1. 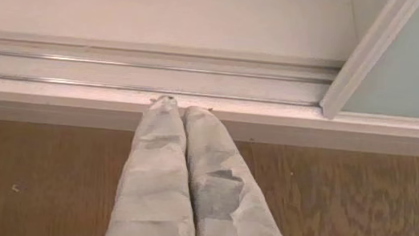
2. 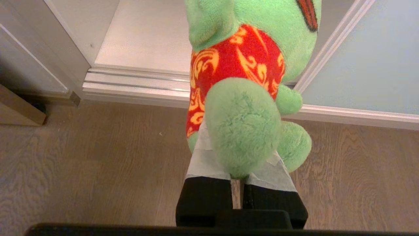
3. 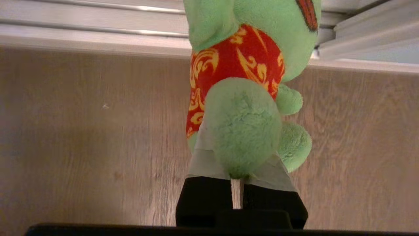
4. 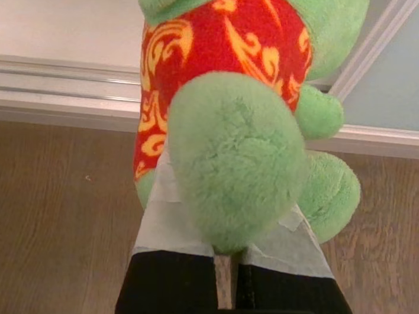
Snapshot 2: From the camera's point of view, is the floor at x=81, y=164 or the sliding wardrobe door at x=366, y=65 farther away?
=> the floor
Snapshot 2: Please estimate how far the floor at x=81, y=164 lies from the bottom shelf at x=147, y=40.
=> 20.0 inches
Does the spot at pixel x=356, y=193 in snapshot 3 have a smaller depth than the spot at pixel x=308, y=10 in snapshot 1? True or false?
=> true
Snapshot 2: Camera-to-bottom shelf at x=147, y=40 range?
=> 32.5 inches
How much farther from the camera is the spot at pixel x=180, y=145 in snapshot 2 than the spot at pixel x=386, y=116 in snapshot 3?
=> 7.3 inches
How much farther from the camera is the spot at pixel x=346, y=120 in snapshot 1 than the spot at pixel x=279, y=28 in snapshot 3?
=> 25.6 inches
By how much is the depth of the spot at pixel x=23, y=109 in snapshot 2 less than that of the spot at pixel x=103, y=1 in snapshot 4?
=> 7.2 inches
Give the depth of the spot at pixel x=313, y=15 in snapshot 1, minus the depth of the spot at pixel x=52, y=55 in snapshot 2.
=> 10.3 inches
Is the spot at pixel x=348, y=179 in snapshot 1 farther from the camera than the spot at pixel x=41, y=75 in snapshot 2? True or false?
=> true
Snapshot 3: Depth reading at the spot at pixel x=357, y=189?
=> 22.5 inches
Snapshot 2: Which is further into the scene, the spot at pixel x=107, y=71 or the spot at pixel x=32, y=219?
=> the spot at pixel x=107, y=71
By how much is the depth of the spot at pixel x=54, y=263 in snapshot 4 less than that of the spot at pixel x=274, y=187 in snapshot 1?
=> 4.8 inches
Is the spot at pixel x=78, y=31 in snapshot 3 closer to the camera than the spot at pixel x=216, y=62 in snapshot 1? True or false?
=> true
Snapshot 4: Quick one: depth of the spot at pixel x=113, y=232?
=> 27.7 inches
